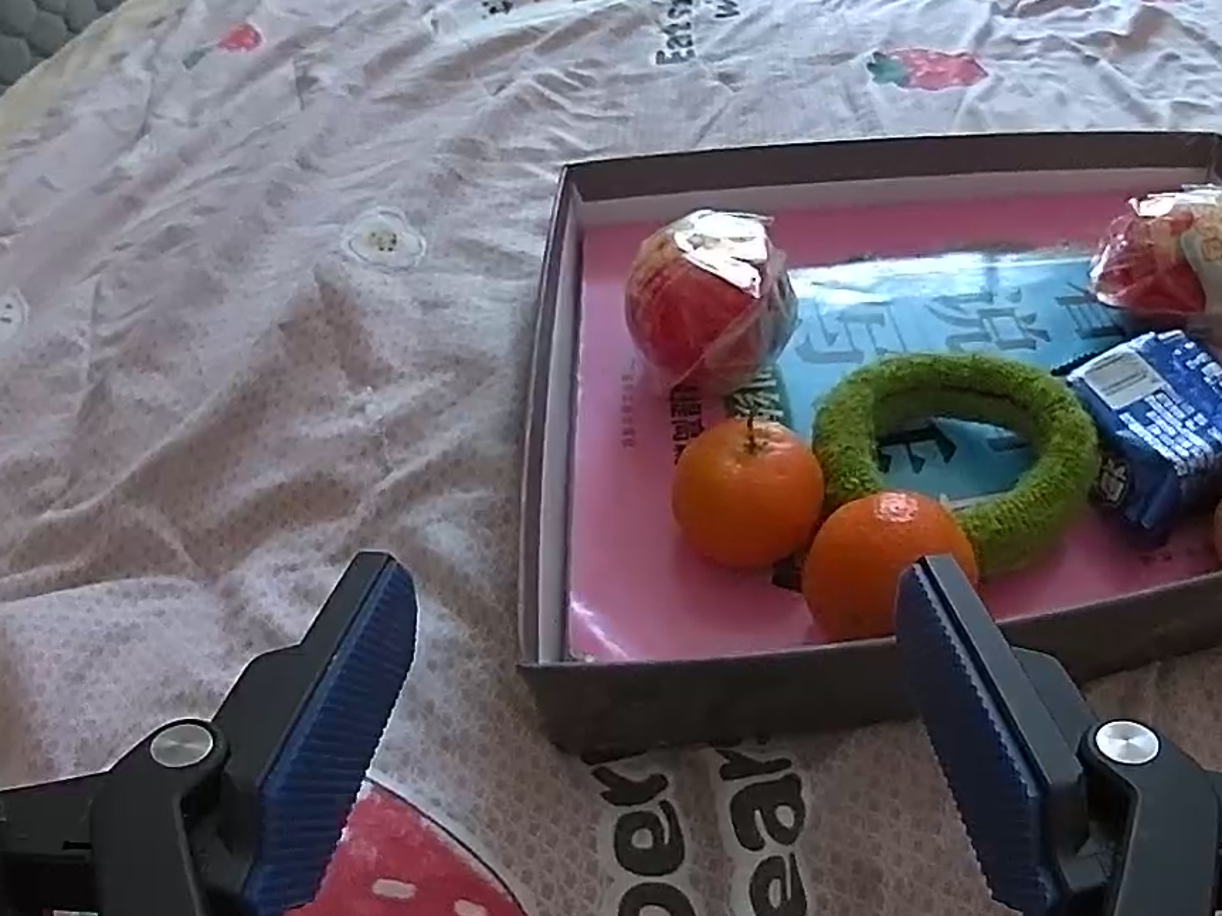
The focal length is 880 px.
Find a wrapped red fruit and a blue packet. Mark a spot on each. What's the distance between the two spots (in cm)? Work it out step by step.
Wrapped red fruit: at (706, 302), depth ≈ 23.8 cm
Blue packet: at (1174, 409), depth ≈ 21.3 cm
Gap in the image plane ≈ 13.3 cm
Depth gap = 23.8 - 21.3 = 2.5 cm
Distance = √(gap in the image plane² + depth gap²) = √(13.3² + 2.5²) = 13.5 cm
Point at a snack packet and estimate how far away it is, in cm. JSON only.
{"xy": [1174, 253], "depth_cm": 25.4}
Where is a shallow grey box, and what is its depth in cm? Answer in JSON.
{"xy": [961, 153], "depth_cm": 34.8}
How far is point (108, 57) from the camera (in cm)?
56.4
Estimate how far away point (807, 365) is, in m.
0.28
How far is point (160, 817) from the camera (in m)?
0.06
